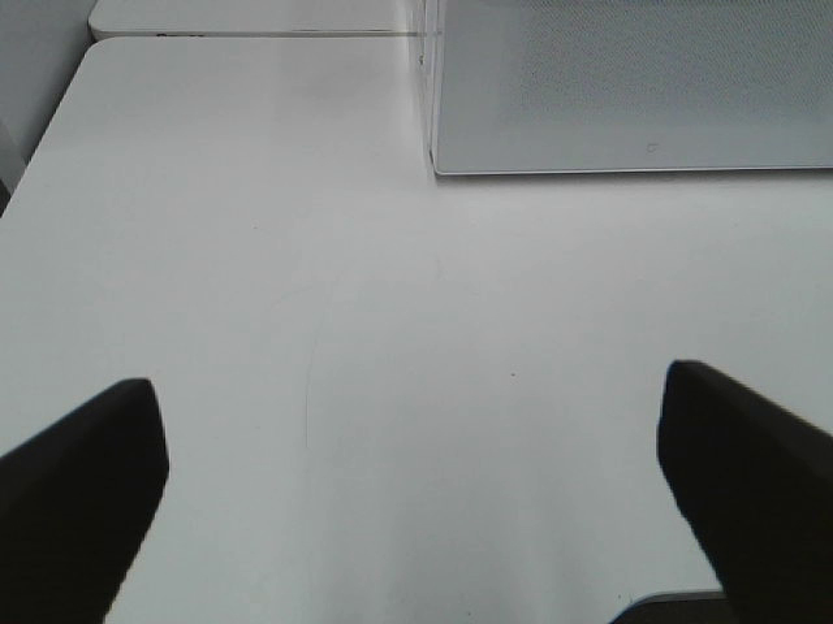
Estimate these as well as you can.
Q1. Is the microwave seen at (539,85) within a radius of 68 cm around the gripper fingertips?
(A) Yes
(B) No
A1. A

